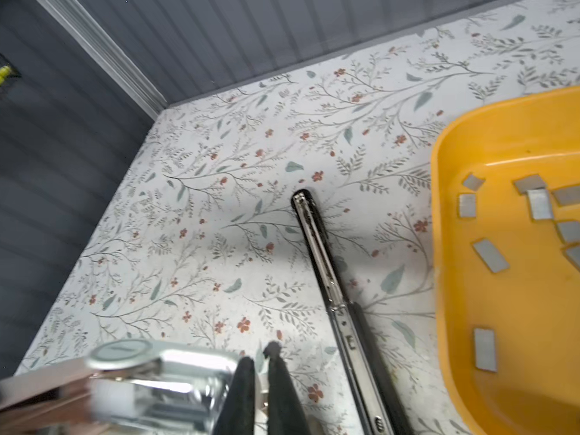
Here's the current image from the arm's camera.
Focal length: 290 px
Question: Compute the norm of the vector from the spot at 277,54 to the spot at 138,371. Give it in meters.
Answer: That's roughly 0.601 meters.

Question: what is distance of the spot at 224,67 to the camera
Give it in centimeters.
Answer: The spot at 224,67 sits about 63.8 centimeters away.

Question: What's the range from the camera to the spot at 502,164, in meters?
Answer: It's roughly 0.296 meters from the lens.

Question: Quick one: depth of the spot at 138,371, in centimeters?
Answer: 10.0 centimeters from the camera.

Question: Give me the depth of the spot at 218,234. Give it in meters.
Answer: 0.426 meters from the camera.

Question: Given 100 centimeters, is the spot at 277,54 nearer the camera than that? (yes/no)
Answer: Yes

